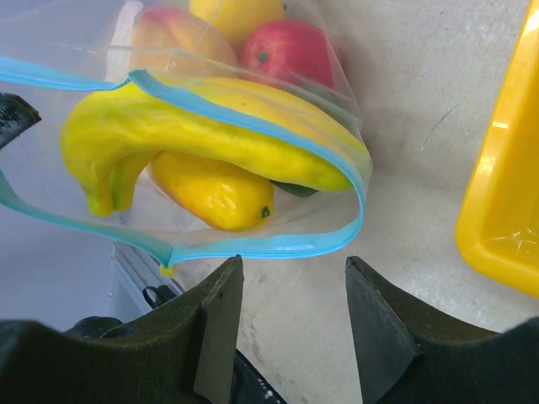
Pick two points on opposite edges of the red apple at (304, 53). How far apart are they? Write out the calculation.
Real size ~ 6.8 cm
Edge pixels: (247, 39), (339, 62)
Apparent size = sqrt((339 - 247)**2 + (62 - 39)**2) = 95 px
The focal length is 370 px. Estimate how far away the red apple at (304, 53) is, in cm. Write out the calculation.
Depth = focal length * real size / apparent size = 370 * 6.8 / 95 = 26.5 cm
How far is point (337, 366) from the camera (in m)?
0.295
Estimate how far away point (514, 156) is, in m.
0.156
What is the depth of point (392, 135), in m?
0.261
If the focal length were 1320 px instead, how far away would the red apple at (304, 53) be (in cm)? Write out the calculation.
Depth = focal length * real size / apparent size = 1320 * 6.8 / 95 = 94.5 cm
